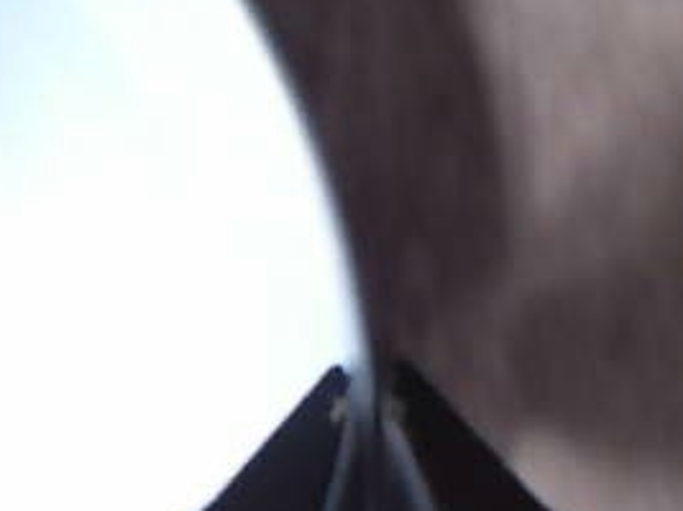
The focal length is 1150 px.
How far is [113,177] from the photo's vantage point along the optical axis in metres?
0.149

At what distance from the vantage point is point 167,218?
14.6 cm

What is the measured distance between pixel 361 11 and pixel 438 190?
23 mm

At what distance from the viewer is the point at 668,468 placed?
0.415 feet

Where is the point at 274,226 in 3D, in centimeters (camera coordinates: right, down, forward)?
(-0.8, -0.4, 13.9)

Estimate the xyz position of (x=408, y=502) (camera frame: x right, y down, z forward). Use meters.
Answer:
(0.006, 0.021, 0.101)

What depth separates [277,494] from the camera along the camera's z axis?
0.326 feet

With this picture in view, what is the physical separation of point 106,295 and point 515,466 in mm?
57

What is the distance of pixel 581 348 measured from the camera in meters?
0.129

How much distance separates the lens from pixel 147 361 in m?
0.151

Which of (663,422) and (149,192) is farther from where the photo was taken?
(149,192)

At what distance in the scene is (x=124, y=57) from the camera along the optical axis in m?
0.144

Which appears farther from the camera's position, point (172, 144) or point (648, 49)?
point (172, 144)

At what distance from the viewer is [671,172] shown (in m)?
0.120

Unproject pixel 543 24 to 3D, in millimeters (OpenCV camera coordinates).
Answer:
(22, -25, 124)

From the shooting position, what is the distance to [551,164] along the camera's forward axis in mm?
127

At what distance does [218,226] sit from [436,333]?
0.030 meters

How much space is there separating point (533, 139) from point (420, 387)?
0.030 metres
